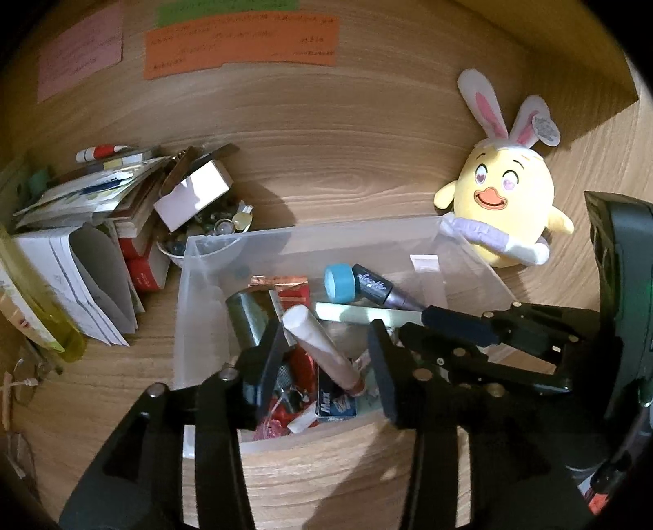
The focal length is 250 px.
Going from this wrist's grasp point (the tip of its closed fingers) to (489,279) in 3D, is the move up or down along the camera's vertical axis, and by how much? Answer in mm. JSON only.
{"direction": "up", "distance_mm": 20}

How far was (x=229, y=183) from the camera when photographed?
0.229 meters

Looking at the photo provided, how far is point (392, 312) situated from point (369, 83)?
25.1 centimetres

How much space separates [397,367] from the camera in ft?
0.266

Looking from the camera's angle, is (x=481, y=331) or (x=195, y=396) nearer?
(x=195, y=396)

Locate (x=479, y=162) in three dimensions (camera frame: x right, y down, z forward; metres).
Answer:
(0.205, -0.136, 0.269)

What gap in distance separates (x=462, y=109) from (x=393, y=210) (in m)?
0.194

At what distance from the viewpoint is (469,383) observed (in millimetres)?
89

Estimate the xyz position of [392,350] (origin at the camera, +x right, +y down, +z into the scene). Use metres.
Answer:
(0.026, 0.034, 0.092)

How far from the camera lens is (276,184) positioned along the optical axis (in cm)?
29.4

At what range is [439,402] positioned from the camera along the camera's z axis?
0.200 ft

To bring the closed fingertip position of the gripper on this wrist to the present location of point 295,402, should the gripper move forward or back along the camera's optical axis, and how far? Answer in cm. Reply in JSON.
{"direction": "forward", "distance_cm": 2.6}

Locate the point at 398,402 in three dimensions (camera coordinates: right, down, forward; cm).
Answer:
(2.2, 4.3, 6.7)

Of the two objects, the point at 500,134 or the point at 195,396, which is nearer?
the point at 195,396

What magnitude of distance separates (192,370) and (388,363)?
109 millimetres

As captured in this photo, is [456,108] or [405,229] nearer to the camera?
[405,229]

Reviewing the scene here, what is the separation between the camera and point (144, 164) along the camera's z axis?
158 mm

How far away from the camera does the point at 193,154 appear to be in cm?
20.1

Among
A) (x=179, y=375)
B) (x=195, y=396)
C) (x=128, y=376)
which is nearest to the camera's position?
(x=195, y=396)

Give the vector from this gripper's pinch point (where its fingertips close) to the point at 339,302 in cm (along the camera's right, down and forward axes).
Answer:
(1.2, 0.1, 9.8)

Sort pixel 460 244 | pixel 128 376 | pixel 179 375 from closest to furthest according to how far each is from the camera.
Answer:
pixel 179 375, pixel 128 376, pixel 460 244

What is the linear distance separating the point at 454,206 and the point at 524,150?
5.61 inches

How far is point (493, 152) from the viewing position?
9.70 inches

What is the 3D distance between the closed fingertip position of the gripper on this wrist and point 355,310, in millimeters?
90

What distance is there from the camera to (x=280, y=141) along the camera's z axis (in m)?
0.259

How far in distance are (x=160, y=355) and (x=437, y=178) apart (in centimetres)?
42.5

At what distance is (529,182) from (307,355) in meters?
0.317
